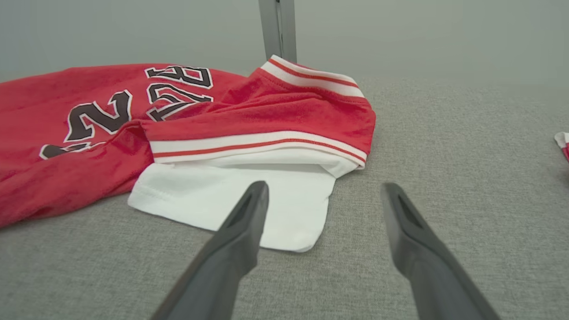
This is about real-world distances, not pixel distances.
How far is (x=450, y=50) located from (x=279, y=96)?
20.89 inches

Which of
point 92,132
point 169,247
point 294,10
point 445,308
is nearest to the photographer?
point 445,308

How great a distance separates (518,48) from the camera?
0.553 m

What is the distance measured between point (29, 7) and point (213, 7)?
1.504 ft

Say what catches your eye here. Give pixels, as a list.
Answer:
- sleeve (230, 200)

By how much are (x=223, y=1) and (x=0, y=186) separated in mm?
571

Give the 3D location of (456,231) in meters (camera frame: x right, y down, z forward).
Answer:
(0.113, 0.047, 0.176)

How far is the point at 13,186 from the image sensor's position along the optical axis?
20.7 centimetres

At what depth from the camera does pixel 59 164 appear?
0.219 m

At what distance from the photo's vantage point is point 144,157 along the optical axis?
233mm

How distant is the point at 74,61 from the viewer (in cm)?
80.1

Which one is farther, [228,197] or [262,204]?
[228,197]

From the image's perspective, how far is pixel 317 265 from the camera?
170mm

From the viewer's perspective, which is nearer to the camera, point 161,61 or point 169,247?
point 169,247

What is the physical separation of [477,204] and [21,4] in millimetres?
1007

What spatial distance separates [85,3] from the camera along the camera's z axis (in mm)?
696

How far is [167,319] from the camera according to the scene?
63 millimetres

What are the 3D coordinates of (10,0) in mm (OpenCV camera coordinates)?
(-649, -378, 711)
